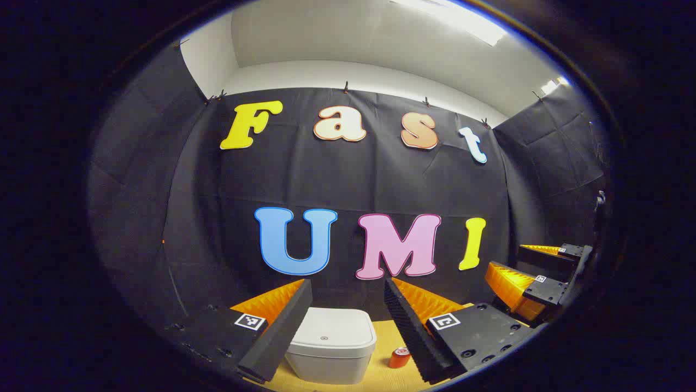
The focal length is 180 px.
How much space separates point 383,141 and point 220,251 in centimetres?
95.2

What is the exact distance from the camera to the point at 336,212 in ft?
2.21

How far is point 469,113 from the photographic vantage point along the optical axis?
3.542ft

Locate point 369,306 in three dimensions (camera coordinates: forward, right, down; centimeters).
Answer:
(63.1, 9.5, 55.7)

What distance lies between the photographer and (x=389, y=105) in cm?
77.0

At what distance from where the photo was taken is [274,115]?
28.39 inches

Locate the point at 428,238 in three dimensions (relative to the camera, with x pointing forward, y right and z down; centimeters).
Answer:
(66.7, 34.3, 20.0)

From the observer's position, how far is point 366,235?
2.180 ft

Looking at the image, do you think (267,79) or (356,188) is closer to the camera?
(356,188)

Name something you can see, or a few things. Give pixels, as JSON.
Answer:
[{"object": "red pop can", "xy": [400, 357]}, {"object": "white bin", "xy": [331, 346]}, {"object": "light strip", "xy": [452, 16]}]

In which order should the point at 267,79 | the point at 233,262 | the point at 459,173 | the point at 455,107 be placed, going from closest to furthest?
the point at 233,262 → the point at 459,173 → the point at 267,79 → the point at 455,107

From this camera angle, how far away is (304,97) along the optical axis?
742 millimetres

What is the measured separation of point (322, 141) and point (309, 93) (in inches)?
13.89

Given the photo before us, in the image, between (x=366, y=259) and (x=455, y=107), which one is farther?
(x=455, y=107)

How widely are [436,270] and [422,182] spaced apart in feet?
1.50

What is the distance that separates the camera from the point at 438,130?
0.76 meters

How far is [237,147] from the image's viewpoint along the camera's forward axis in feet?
2.28

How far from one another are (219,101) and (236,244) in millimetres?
1007
